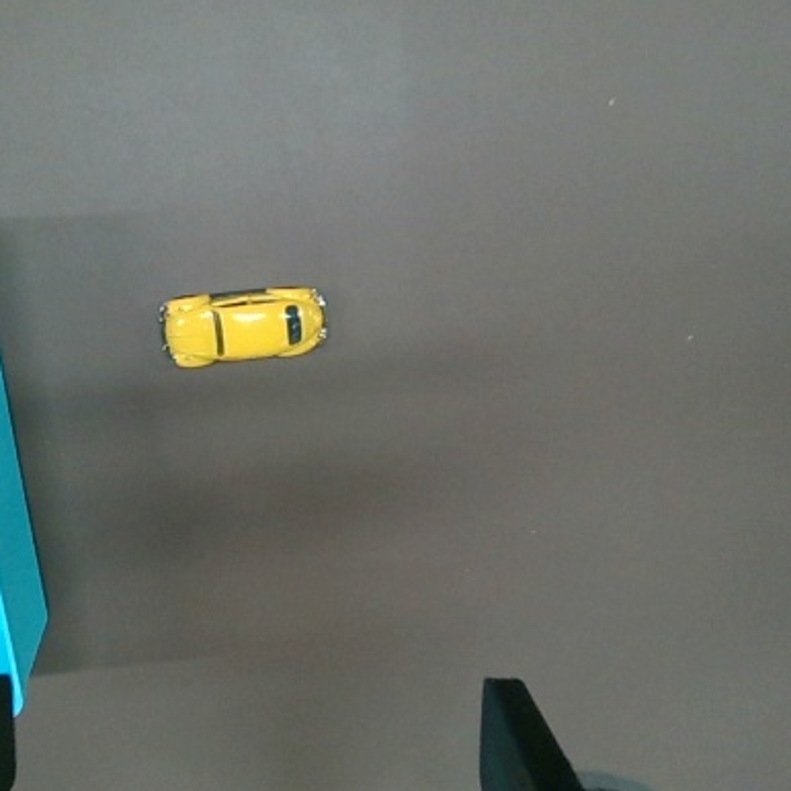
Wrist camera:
### State the distance between the gripper fingertips and the yellow beetle car @ x=257, y=324.
0.372 m

